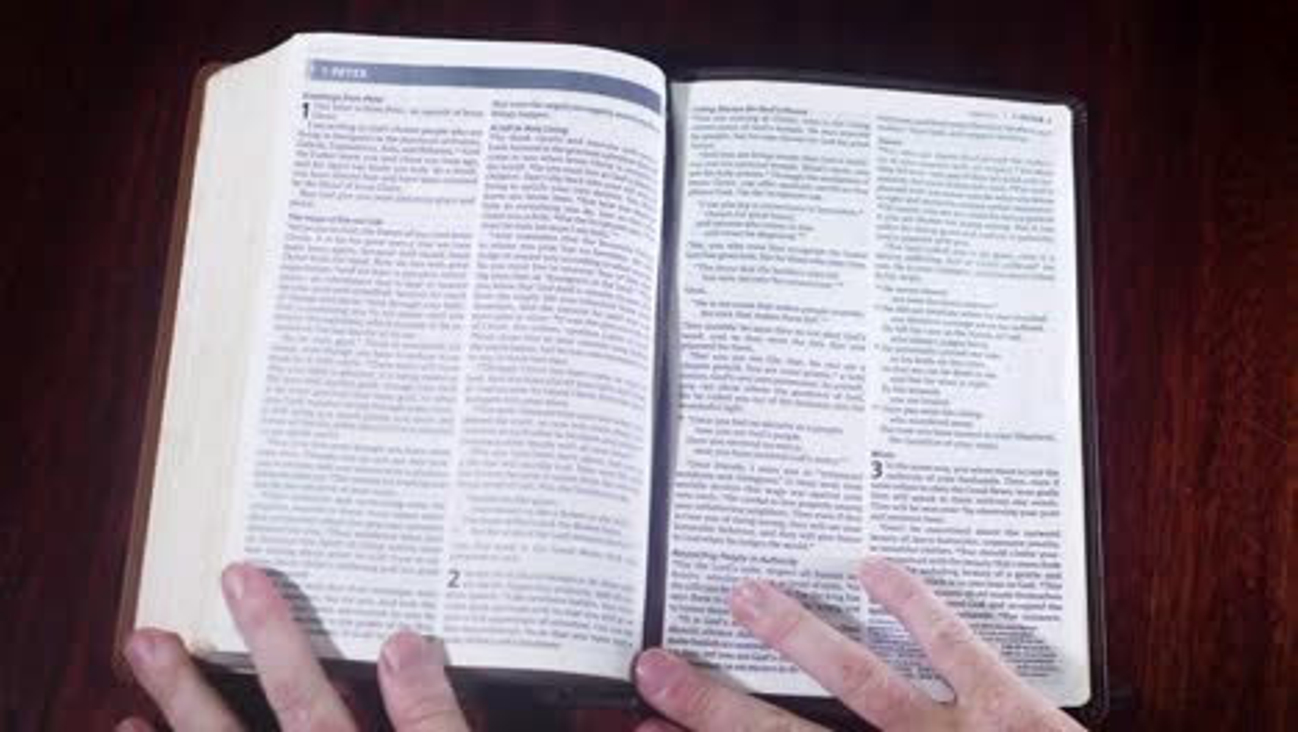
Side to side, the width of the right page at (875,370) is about 5 inches.
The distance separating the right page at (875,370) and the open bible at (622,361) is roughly 3 inches.
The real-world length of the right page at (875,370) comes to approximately 8 inches.
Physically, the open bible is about 12 inches in length.
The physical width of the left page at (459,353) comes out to 5 inches.
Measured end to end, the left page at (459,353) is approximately 8 inches.
